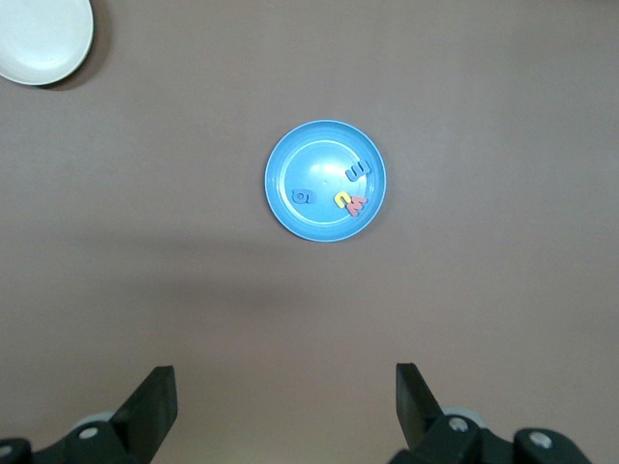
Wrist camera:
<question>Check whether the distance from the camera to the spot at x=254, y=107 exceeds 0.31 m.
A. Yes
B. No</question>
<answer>A</answer>
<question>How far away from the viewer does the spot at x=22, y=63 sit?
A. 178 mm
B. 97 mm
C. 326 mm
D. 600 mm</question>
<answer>D</answer>
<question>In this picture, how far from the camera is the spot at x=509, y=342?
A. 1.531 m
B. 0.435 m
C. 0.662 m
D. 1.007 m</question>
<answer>C</answer>
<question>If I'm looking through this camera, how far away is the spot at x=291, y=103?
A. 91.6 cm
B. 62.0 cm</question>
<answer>B</answer>
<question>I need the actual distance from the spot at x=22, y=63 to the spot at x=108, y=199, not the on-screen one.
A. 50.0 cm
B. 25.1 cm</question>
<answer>B</answer>
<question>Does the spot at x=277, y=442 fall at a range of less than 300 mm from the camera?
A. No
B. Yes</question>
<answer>A</answer>
